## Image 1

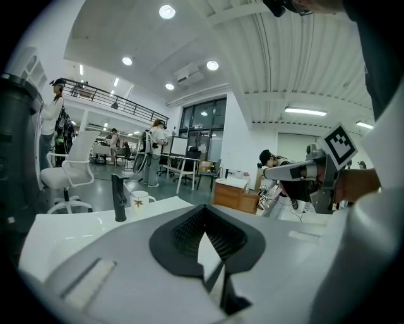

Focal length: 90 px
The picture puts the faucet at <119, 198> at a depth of 0.21 m.
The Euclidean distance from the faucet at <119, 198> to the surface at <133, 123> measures 5.88 m.
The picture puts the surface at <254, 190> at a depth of 3.47 m.
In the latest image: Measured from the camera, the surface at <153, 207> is 0.40 m away.
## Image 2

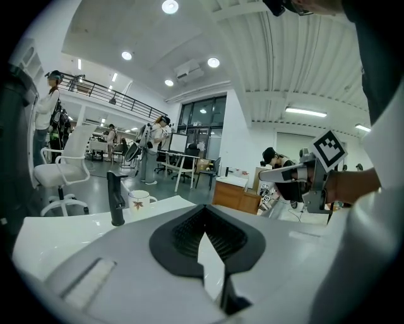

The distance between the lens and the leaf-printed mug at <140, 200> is 0.26 m.
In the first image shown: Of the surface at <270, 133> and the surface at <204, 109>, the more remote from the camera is the surface at <204, 109>.
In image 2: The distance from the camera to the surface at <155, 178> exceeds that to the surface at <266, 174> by 2.07 m.
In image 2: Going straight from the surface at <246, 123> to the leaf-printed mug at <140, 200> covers 3.98 m.
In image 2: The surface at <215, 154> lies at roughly 4.82 m from the camera.
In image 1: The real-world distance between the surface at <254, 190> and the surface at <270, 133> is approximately 2.37 m.
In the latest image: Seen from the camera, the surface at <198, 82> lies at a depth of 4.55 m.
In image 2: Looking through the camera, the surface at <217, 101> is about 4.85 m away.
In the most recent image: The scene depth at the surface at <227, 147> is 4.13 m.
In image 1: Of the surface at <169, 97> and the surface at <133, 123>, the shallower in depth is the surface at <133, 123>.
